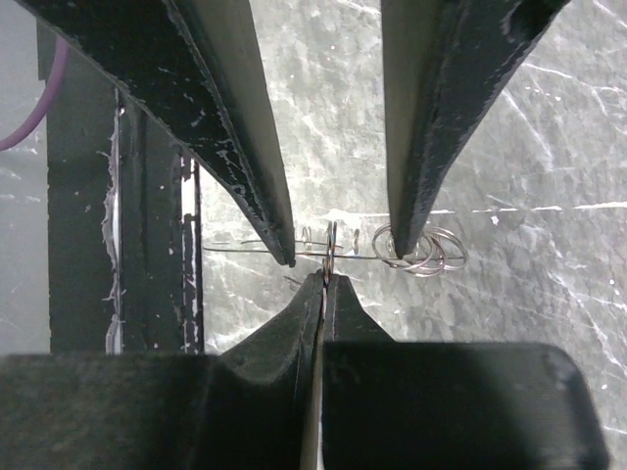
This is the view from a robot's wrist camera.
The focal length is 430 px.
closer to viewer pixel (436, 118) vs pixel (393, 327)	pixel (436, 118)
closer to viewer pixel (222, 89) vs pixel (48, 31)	pixel (222, 89)
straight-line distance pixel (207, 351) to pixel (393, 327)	15.7 centimetres
